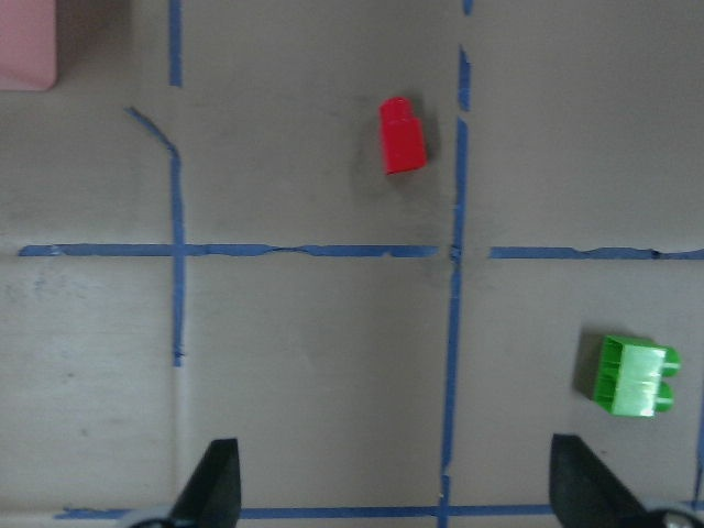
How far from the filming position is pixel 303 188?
0.43m

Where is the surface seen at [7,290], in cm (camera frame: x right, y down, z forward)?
(-29.5, 2.3, 43.3)

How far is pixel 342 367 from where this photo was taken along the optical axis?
17.81 inches

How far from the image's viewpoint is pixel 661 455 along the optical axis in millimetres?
474

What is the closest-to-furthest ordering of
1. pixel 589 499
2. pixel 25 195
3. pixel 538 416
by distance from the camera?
pixel 589 499 < pixel 25 195 < pixel 538 416

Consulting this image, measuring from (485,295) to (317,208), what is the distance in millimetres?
165

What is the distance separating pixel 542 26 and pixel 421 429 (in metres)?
0.36

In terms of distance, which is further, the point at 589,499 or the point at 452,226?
the point at 452,226

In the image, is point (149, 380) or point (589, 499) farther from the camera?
point (149, 380)

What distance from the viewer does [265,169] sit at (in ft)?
1.41

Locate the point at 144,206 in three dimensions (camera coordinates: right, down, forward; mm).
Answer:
(-176, -49, 429)

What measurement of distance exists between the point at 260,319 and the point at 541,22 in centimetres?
34.4

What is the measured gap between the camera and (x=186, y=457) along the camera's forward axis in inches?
17.98

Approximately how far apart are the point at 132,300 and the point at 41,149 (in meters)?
0.14

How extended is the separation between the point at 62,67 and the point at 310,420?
1.188 feet

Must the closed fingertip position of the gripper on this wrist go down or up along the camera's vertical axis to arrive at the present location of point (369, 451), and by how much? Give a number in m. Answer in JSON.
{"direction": "down", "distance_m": 0.112}

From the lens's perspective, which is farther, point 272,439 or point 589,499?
point 272,439

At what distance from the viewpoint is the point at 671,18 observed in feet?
1.40

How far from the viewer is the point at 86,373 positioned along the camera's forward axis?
44.4cm

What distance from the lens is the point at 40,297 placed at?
43.5cm

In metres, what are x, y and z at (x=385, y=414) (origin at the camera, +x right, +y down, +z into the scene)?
(0.028, 0.135, 0.459)

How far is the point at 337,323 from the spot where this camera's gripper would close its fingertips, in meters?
0.29

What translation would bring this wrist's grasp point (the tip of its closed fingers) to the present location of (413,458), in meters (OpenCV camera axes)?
(0.042, 0.119, 0.305)

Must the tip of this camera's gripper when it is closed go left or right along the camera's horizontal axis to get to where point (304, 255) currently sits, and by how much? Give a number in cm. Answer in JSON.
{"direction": "left", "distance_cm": 5.5}

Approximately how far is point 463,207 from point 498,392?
0.17 metres

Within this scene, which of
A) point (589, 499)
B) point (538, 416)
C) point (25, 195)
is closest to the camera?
point (589, 499)

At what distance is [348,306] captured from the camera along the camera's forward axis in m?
0.45
